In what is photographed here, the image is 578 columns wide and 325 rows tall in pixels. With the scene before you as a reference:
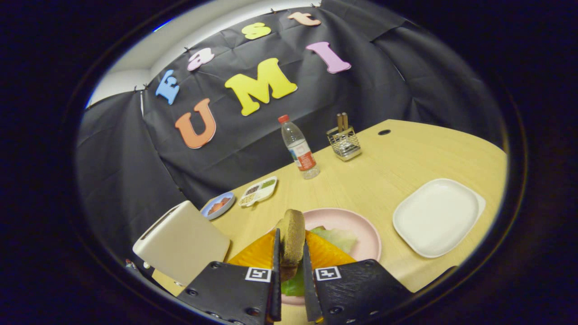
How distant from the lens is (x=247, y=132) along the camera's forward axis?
793 mm

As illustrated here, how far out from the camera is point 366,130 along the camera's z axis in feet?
2.089

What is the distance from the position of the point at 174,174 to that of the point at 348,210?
112.8 centimetres

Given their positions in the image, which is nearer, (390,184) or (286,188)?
(390,184)

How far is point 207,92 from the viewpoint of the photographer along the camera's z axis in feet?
2.290

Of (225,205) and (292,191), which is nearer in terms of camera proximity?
(292,191)

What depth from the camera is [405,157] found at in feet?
0.967

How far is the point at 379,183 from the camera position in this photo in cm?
27.6

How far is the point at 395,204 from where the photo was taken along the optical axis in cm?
19.8

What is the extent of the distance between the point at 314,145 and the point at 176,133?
959 mm

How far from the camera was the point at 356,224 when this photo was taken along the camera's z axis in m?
0.191

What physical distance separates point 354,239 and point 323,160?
1.367 feet

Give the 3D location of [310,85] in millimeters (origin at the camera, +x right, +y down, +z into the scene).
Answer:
(100, -519, 706)

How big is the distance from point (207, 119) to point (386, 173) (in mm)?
958

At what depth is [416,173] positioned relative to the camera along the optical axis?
0.225 m

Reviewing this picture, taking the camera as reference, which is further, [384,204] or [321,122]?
[321,122]

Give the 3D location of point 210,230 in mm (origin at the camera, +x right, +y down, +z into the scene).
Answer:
(-184, 168, 253)

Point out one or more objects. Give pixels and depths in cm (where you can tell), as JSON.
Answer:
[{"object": "cream toaster", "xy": [183, 243]}, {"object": "leafy greens", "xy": [336, 237]}, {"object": "white tray", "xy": [435, 216]}, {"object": "pink plate", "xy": [361, 225], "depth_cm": 18.1}, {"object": "water bottle", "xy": [300, 148]}, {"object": "wire holder", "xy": [344, 142]}]
